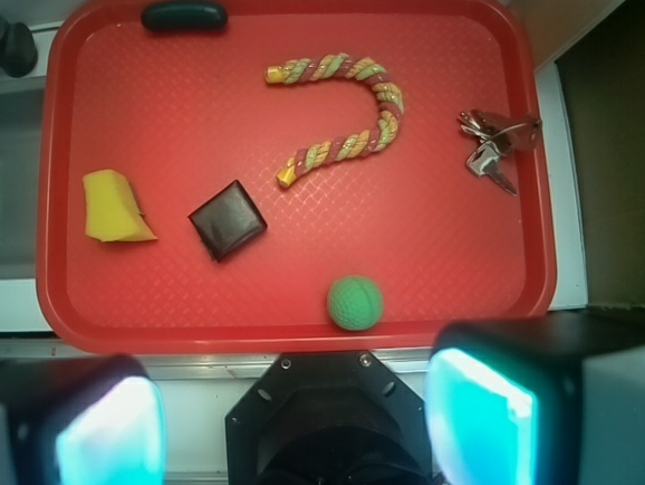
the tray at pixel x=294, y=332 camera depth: 28 centimeters.
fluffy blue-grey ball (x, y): Fluffy blue-grey ball not visible.
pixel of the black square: x=228, y=218
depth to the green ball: 25 centimeters.
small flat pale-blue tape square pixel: Not in view.
